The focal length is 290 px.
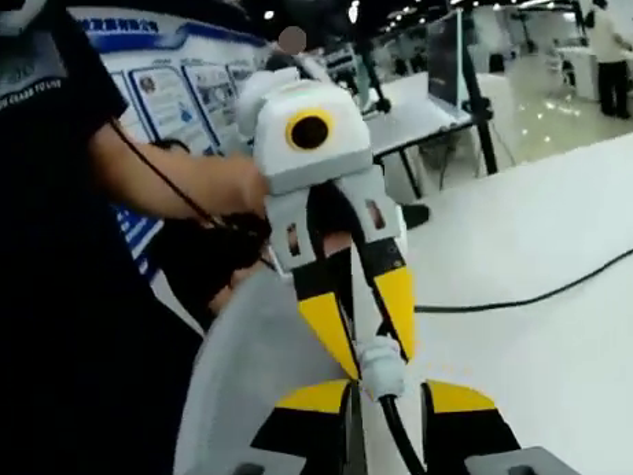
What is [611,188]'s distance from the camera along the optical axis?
33.5 centimetres

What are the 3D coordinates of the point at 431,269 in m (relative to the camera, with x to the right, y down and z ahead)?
(0.181, 0.052, 0.432)

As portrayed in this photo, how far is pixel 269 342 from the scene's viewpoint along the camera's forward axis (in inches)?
13.25

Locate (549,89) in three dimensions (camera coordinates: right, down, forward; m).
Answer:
(3.446, -2.381, 2.957)

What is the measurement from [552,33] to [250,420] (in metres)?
6.084

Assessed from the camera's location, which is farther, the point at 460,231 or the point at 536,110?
the point at 536,110

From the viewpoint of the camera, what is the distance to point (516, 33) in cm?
340.7

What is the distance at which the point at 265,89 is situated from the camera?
0.175 meters

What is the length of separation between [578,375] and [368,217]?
284mm

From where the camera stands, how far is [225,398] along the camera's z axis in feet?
0.864

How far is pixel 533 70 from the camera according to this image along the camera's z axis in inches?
133.07

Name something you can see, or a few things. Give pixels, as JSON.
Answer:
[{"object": "cable", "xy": [397, 431]}]

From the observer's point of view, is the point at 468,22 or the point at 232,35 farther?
the point at 468,22

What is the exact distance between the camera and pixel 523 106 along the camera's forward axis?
2.878 metres

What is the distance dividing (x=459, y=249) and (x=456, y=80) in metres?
0.350

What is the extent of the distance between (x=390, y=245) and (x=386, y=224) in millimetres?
14

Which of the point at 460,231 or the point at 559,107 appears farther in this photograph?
the point at 559,107

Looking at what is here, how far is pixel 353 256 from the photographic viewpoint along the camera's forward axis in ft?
1.824
